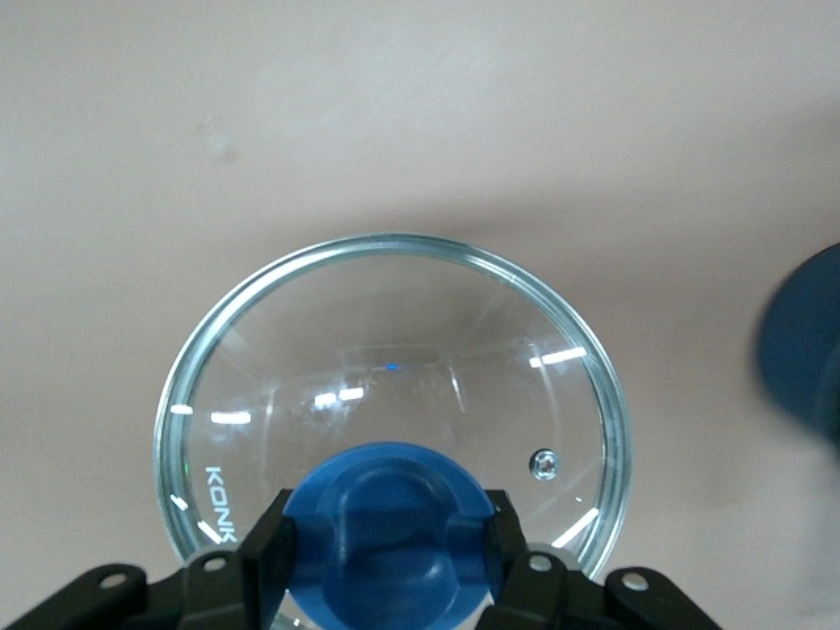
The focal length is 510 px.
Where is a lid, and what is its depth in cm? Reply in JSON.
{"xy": [377, 337], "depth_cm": 33.2}
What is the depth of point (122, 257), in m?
0.362
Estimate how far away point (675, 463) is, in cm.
42.4
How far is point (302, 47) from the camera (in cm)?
31.8
